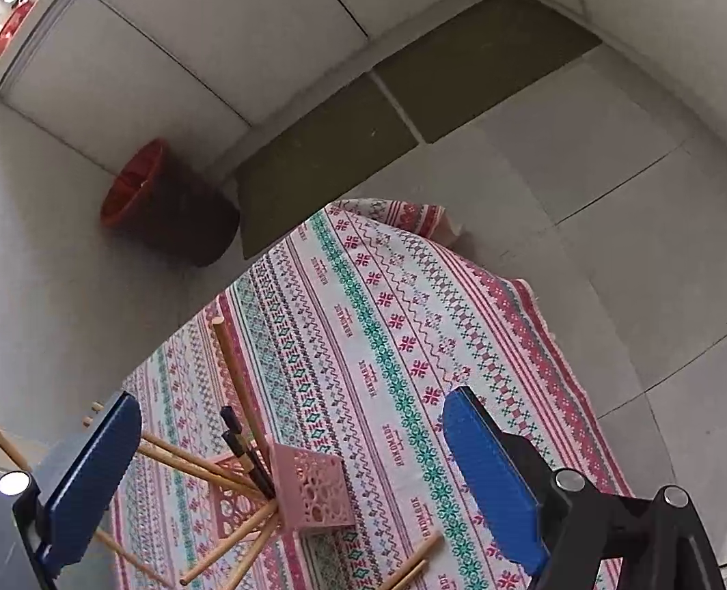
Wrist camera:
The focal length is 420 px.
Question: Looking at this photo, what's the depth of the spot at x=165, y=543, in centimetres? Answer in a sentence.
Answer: The spot at x=165, y=543 lies at roughly 42 cm from the camera.

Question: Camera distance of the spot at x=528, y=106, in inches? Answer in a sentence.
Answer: The camera sees the spot at x=528, y=106 at a depth of 29 in.

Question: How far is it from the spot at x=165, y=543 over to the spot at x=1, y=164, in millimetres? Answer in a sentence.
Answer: The straight-line distance between the spot at x=165, y=543 and the spot at x=1, y=164 is 888 mm.

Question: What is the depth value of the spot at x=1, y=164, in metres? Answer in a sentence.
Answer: From the viewpoint of this photo, the spot at x=1, y=164 is 0.66 m away.

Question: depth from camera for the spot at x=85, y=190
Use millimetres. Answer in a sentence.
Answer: The z-distance from the camera to the spot at x=85, y=190 is 901 mm.

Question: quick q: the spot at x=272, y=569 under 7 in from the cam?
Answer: No.

